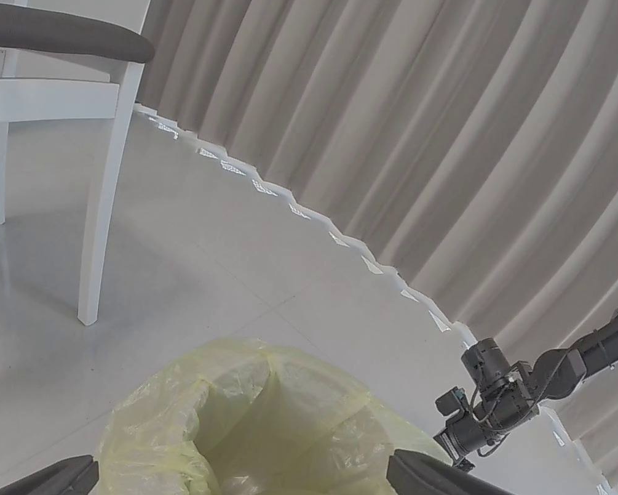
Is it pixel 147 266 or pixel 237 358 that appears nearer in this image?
pixel 237 358

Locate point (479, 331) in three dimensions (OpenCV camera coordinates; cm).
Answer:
(70.7, 31.2, 122.7)

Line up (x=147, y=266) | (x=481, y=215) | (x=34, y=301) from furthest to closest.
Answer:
(x=481, y=215)
(x=147, y=266)
(x=34, y=301)

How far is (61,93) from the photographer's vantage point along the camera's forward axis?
9.28 inches

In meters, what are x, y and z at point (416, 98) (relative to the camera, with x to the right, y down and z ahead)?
(0.425, -0.571, 1.194)

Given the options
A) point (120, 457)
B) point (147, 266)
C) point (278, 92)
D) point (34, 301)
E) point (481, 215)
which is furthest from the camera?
point (278, 92)

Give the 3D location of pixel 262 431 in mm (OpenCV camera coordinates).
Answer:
(-46, 205, 317)

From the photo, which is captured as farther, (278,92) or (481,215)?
(278,92)

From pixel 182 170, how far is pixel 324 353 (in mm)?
953

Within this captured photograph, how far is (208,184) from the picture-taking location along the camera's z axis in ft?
4.092

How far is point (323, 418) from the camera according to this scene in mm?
312

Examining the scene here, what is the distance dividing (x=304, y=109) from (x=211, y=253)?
854 millimetres

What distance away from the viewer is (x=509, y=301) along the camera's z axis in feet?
3.782

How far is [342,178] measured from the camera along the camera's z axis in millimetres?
1409

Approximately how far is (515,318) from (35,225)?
155.4 centimetres

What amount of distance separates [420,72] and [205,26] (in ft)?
3.709

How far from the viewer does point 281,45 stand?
1361 millimetres

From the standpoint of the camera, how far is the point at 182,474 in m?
0.163

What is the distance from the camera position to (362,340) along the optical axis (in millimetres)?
858

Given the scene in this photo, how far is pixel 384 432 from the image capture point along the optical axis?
0.289 metres

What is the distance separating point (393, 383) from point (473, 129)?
3.067 ft

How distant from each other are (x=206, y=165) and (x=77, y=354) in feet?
3.813

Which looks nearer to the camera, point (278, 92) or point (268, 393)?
point (268, 393)
